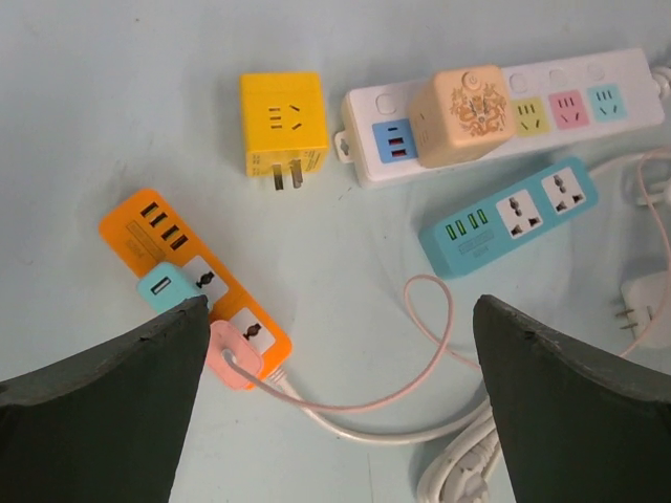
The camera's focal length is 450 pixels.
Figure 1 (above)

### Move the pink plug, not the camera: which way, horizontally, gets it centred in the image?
Right

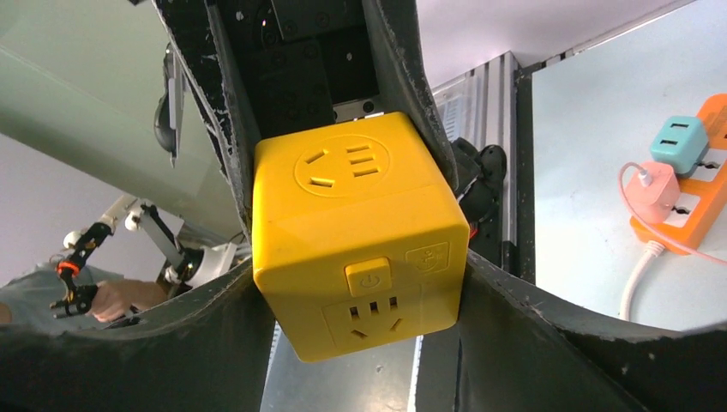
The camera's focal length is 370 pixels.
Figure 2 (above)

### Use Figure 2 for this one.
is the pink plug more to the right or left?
Right

